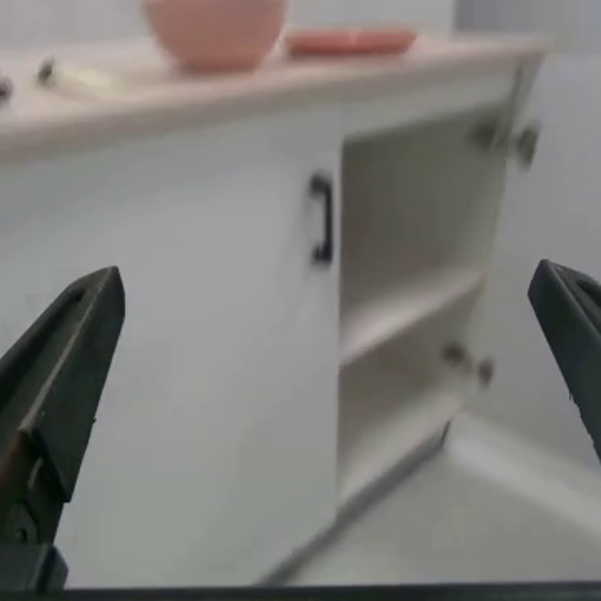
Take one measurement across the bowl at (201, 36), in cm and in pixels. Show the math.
Real size ≈ 11.8 cm
Edges: (156, 36), (277, 36)
Size in pixels = 277 − 156 = 121 px
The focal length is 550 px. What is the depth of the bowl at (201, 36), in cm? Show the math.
Depth = focal length × real size ÷ size in pixels = 550 × 11.8 ÷ 121 = 53.6 cm
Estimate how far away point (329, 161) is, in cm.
57.1
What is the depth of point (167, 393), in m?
0.55
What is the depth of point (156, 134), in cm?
43.5
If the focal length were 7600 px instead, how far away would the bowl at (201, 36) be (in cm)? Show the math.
Depth = focal length × real size ÷ size in pixels = 7600 × 11.8 ÷ 121 = 741.2 cm
